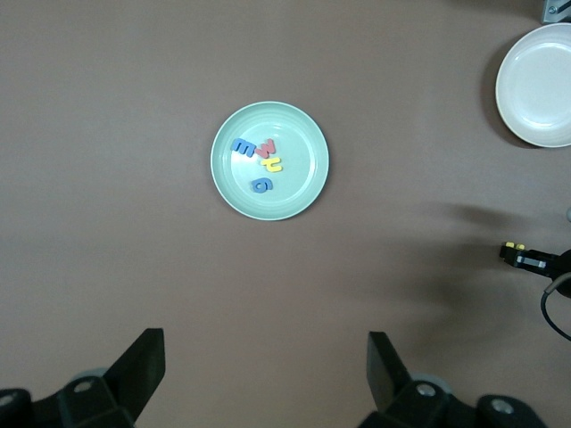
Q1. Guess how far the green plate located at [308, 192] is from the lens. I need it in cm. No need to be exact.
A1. Roughly 60 centimeters.

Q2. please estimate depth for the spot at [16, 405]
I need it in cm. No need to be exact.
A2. Roughly 9 centimeters.

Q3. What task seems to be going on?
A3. The robot seems to be sorting or placing small colored letters on a plate.

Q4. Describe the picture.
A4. A view from above shows a pale green plate with four colored letters on a plain surface, a white dish at the right edge, black gripper fingers at the bottom and a black device with a cable at the right.

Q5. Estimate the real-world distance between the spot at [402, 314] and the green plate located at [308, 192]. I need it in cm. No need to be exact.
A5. Roughly 28 centimeters.

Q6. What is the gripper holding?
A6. Nothing; it's open and empty.

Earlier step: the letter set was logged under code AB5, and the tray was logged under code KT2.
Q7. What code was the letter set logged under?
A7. AB5

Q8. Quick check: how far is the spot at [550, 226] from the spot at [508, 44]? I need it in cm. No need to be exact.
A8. Roughly 33 centimeters.

